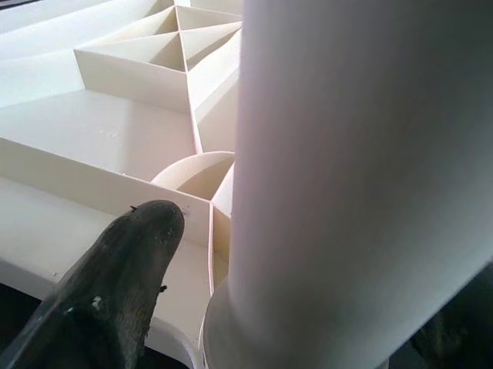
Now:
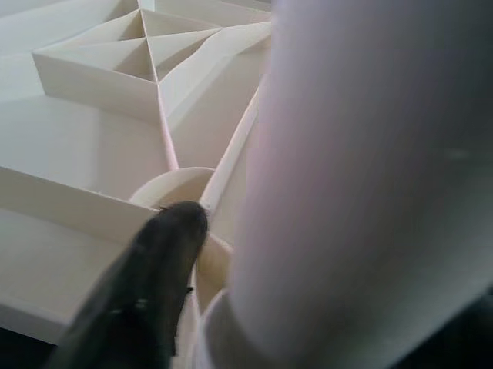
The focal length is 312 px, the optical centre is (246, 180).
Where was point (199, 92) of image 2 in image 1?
[228, 82]
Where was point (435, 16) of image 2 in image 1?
out of view
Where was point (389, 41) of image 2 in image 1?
out of view
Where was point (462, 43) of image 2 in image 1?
out of view
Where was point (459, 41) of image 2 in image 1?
out of view
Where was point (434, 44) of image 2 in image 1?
out of view
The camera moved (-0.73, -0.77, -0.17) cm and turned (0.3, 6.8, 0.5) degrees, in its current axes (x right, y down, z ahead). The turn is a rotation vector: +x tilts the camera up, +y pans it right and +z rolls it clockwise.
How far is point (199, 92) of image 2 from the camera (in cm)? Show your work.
Match in image 1: (228, 82)
Lens distortion: small
With the camera's turn undone = (228, 82) rotated by (-0.3, -6.8, -0.5) degrees = (190, 83)
Shift in x = 190 − 199 = -9 px, too small to triangulate
Depth ≈ 28.2 cm
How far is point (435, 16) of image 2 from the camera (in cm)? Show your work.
Match in image 1: out of view, so can't triangulate
Depth ≈ 5.8 cm
